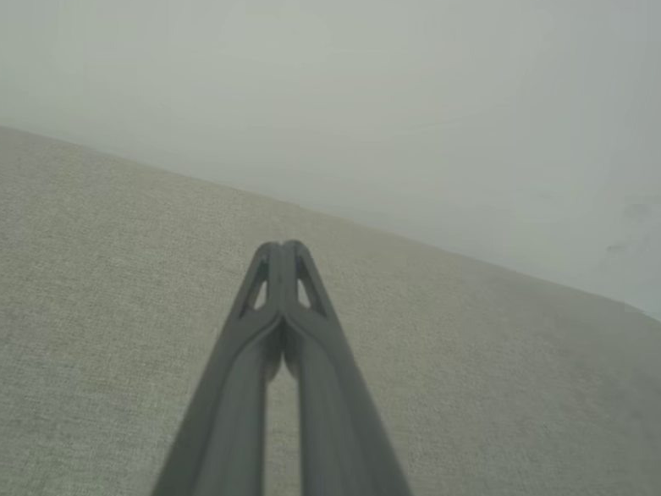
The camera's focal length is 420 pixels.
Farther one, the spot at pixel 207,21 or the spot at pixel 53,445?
The spot at pixel 207,21

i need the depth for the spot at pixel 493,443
Approx. 286 mm

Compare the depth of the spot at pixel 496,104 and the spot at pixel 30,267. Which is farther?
The spot at pixel 496,104

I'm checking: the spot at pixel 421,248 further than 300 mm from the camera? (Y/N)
Y

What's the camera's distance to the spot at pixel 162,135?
Approx. 620 mm

